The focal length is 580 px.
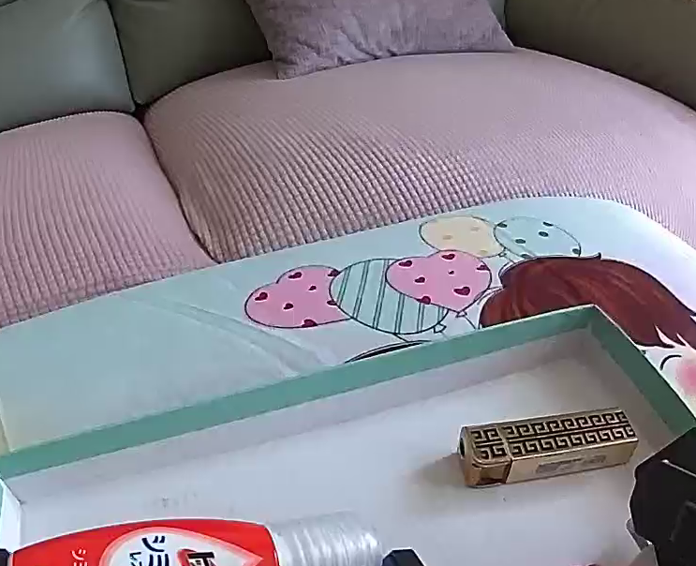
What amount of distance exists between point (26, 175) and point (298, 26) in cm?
41.0

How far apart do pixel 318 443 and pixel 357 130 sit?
1.225 feet

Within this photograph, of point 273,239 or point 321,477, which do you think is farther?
point 273,239

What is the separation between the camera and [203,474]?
0.724 ft

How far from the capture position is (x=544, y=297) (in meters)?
0.318

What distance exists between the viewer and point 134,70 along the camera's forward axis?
32.85 inches

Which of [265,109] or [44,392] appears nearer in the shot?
[44,392]

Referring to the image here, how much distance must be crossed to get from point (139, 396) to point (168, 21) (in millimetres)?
738

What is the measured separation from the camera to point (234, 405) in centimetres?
22.3

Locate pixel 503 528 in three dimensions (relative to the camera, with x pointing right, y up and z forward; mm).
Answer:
(64, -89, 203)

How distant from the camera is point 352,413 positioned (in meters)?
0.245

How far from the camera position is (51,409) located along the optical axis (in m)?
0.252

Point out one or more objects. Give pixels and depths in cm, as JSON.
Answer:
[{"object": "gold patterned box", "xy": [547, 446], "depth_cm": 21.8}, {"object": "teal-rimmed tray", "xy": [159, 420], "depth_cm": 21.3}]

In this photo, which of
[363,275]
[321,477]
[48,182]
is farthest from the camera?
[48,182]

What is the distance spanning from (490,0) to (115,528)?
1.158 metres

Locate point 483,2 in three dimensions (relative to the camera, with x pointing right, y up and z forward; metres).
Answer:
(0.248, 0.467, 0.861)

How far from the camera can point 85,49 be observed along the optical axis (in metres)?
0.785

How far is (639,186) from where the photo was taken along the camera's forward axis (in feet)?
1.772
